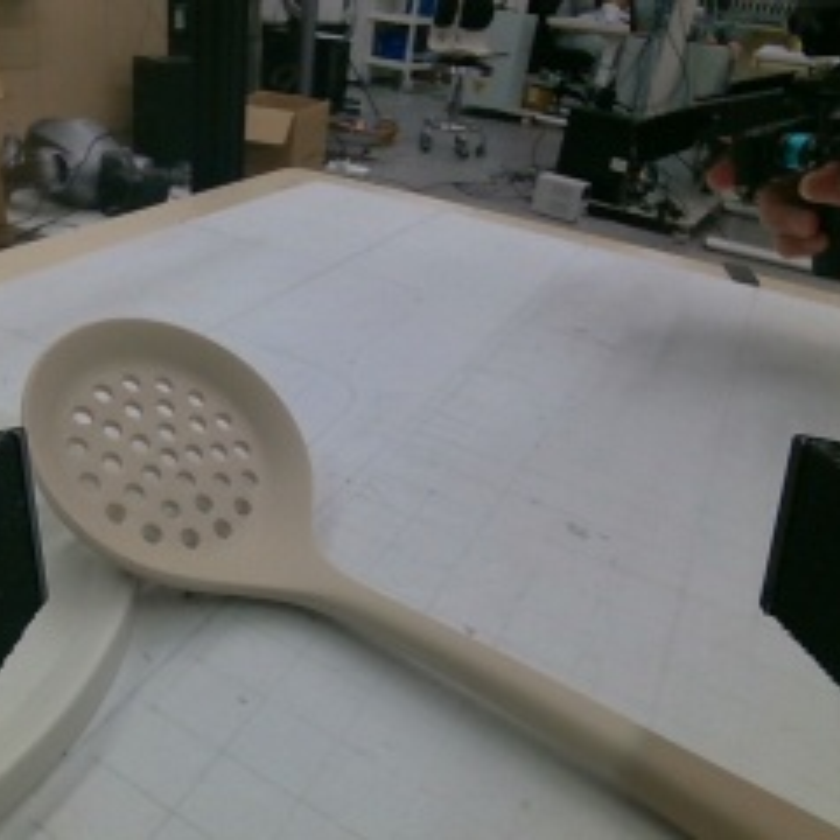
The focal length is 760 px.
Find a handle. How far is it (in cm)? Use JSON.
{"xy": [708, 799], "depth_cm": 18.5}
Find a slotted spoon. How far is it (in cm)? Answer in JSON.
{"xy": [169, 446], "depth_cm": 25.6}
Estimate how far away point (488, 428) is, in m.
0.346
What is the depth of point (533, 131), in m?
4.259
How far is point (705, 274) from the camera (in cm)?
57.7
